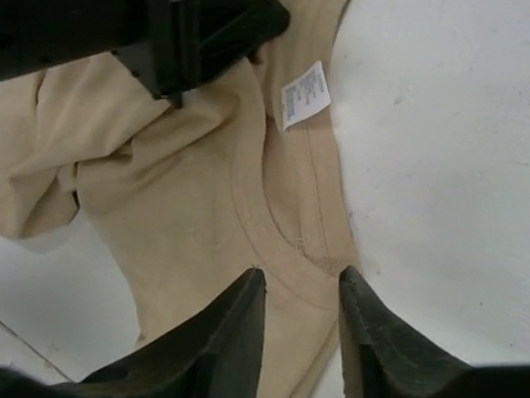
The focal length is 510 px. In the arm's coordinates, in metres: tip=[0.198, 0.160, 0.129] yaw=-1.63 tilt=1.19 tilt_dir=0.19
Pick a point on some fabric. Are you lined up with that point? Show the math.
Fabric: at (197, 193)
Spot straight below the gripper: (432, 299)
Offset right in the image ≈ -0.121 m
Offset up in the image ≈ 0.062 m
Image right, in the arm's axes = (cos(yaw), sin(yaw)) = (cos(-1.63), sin(-1.63)) = (-0.059, -0.998)
Image up, in the arm's axes = (-sin(yaw), cos(yaw)) = (0.998, -0.059)
Move = offset right * image right + offset up * image up = -0.121 * (-0.059, -0.998) + 0.062 * (0.998, -0.059) = (0.069, 0.117) m
Target = tip + move = (0.198, 0.160) + (0.069, 0.117) = (0.267, 0.277) m
Length of the move = sqrt(0.069^2 + 0.117^2) = 0.136 m
Lined up (within 0.02 m)? 0.136 >= 0.02, so no
